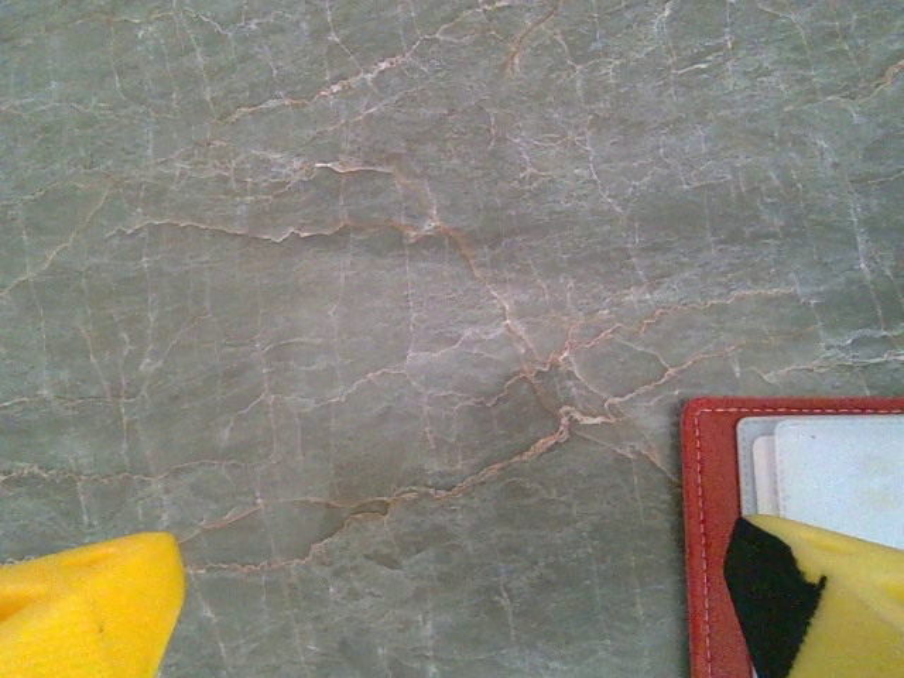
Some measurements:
Q: How far must the arm move sideways so the gripper is aligned with the red card holder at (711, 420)? Report lengths in cm.
A: About 6.6 cm to the right, I think.
Q: How far must you still advance to be level with the red card holder? Report lengths in cm.
A: About 5.1 cm.
